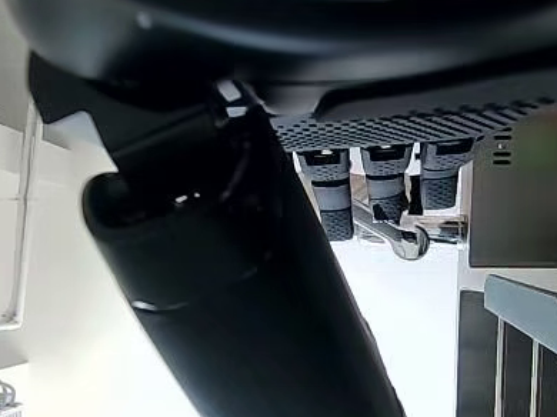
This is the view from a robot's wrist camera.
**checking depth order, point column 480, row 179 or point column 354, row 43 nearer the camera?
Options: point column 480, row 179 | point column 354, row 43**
point column 354, row 43

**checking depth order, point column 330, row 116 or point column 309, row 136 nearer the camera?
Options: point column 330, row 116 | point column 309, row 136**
point column 330, row 116

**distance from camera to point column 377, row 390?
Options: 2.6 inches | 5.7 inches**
2.6 inches

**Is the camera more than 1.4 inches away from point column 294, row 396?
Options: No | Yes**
Yes

